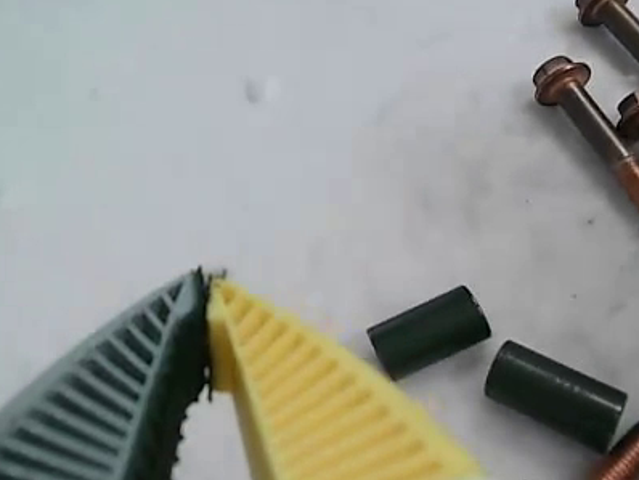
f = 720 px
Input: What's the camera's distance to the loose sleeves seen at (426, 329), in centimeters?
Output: 22.0
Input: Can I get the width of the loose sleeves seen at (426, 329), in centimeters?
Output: 1.7
